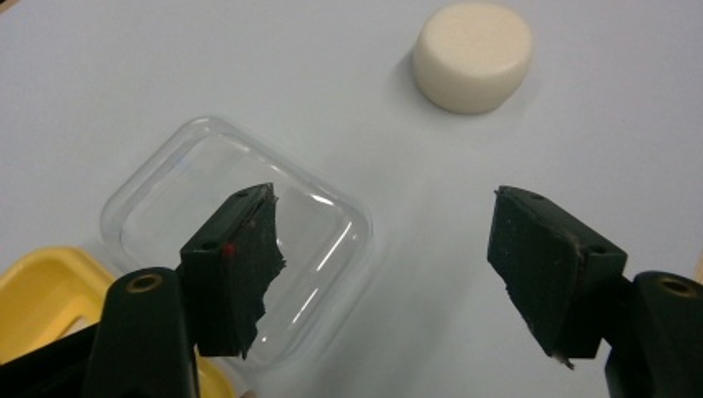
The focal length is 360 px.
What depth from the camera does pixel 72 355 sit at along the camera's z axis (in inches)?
2.45

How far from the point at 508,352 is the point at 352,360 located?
0.073 metres

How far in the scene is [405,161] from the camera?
211 mm

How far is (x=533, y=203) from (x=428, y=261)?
103 mm

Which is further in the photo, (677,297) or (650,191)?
(650,191)

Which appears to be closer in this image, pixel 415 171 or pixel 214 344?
pixel 214 344

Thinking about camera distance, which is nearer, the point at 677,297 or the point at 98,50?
the point at 677,297

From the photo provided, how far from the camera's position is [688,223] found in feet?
0.605

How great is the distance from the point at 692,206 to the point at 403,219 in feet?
0.496

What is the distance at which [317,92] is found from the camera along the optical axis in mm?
237

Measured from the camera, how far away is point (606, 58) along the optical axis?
23.1cm

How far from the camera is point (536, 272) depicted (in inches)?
3.18

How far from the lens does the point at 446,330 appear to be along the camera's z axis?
17.2 cm

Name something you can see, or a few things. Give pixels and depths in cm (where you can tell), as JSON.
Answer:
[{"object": "yellow tray", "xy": [42, 294], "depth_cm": 17.2}, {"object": "round cream-white puck", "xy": [473, 55], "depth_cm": 19.6}, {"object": "clear plastic lid", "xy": [297, 244]}]

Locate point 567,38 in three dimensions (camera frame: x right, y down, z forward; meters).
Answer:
(0.146, -0.108, 0.241)

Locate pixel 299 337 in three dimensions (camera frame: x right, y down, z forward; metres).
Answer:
(-0.026, 0.067, 0.175)

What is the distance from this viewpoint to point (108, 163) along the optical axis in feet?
0.742

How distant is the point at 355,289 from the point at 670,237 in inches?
6.41
